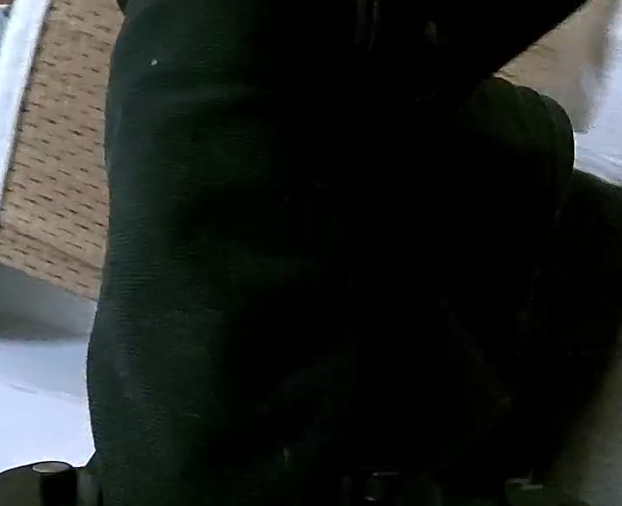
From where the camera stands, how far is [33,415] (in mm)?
522

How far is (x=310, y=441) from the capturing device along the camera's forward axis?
9.8cm

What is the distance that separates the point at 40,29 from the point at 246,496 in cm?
40.8

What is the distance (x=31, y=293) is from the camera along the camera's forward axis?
23.44 inches

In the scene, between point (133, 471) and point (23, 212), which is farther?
point (23, 212)

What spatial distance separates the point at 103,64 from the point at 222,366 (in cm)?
37.7

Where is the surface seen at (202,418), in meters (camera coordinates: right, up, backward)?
(-0.015, -0.024, -0.092)

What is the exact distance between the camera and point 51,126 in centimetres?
42.6

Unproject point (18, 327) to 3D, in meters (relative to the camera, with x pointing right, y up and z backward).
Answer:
(-0.284, -0.072, -0.588)

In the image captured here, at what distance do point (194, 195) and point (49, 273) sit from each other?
0.408m

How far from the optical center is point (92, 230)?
449mm

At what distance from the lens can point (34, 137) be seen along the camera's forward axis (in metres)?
0.428

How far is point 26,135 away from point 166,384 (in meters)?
0.393

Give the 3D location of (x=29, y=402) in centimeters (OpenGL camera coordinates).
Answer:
(-24.3, -13.0, -52.0)

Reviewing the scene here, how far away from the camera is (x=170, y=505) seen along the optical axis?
0.092 metres

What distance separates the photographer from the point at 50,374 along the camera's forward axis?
0.549 meters

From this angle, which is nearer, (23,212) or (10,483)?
(10,483)

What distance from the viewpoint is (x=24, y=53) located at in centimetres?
41.3

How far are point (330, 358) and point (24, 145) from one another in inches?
15.66

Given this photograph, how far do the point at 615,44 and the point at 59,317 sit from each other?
0.548 m
